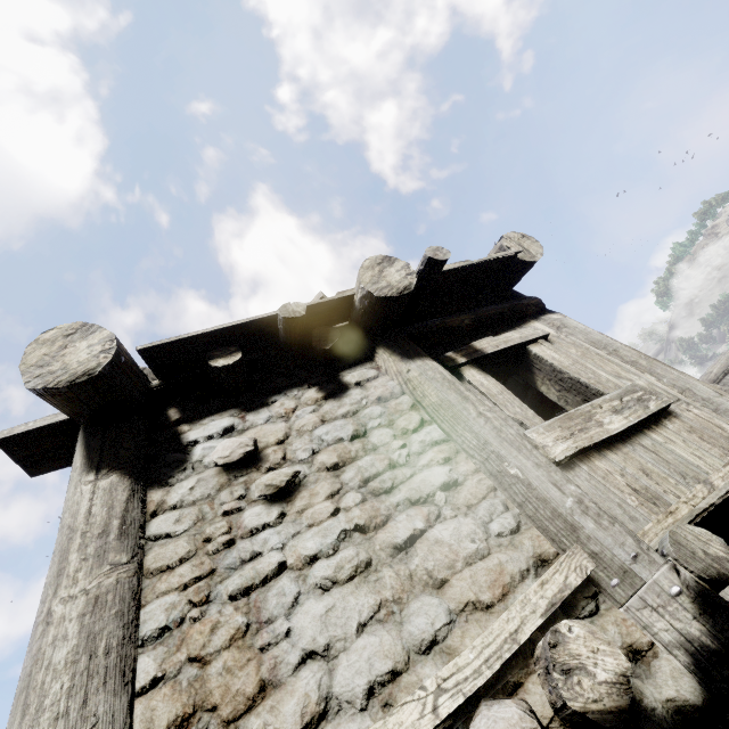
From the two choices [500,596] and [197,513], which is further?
[197,513]

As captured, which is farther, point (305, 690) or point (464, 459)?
point (464, 459)

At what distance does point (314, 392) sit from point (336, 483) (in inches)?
39.9

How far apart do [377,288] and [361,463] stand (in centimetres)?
156

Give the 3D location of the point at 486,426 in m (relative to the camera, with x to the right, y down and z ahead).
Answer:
(0.90, 0.46, 2.68)

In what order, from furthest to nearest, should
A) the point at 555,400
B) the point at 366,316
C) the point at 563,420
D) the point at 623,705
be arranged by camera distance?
the point at 555,400 > the point at 366,316 > the point at 563,420 > the point at 623,705

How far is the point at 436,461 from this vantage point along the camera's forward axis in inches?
103

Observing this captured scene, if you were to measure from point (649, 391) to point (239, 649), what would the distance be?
3640 millimetres

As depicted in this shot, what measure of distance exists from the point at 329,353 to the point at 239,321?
0.87 m

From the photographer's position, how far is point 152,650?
171cm

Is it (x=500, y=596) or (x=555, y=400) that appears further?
(x=555, y=400)

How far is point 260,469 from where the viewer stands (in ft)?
8.59

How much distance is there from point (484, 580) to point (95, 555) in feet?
6.86

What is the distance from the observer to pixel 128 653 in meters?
1.67

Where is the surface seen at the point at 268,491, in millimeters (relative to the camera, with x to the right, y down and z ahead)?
(-621, 819, 2352)

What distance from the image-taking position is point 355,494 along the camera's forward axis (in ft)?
7.92

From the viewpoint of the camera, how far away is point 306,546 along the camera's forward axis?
2127 mm

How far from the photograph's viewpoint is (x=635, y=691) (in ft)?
5.07

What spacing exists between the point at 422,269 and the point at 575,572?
2.67m

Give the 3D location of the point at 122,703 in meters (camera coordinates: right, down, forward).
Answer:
(-1.01, 1.42, 1.52)

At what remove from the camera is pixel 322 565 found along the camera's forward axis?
203cm

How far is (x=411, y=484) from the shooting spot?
2459mm

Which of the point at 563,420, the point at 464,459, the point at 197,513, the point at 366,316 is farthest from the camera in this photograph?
the point at 366,316
